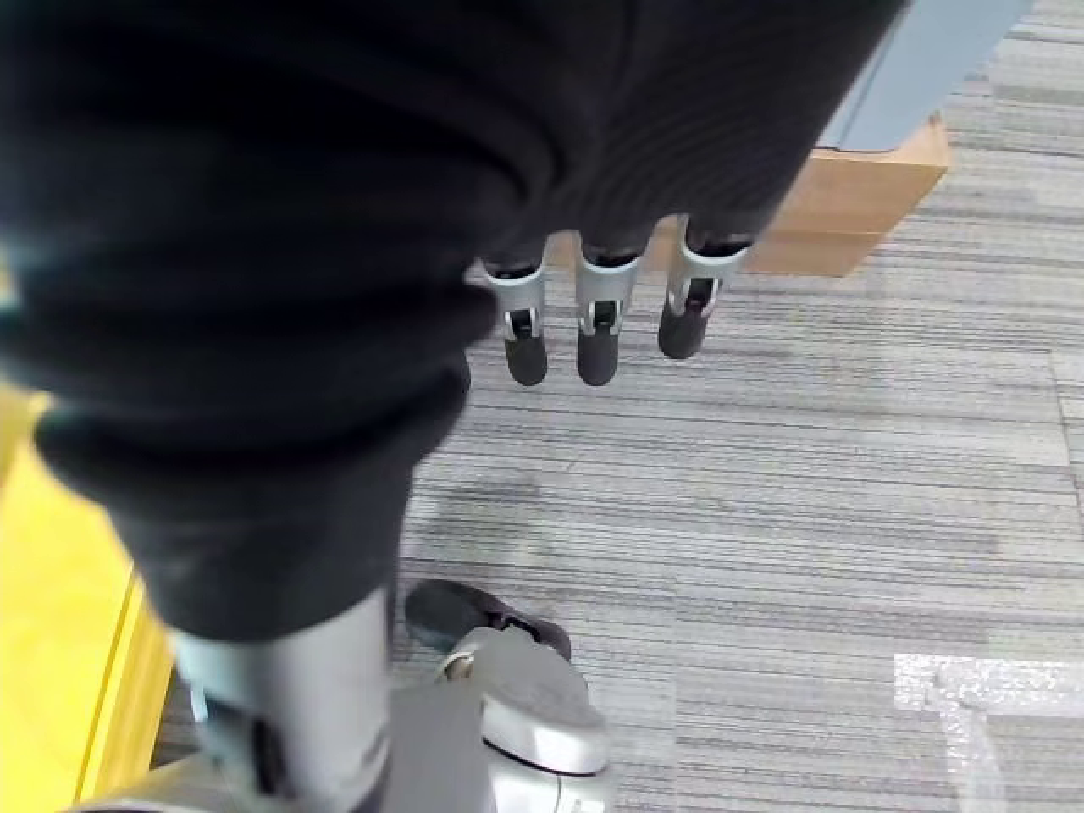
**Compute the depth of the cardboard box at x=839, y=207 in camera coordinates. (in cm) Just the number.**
61.4

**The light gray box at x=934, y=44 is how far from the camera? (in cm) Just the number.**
43.2

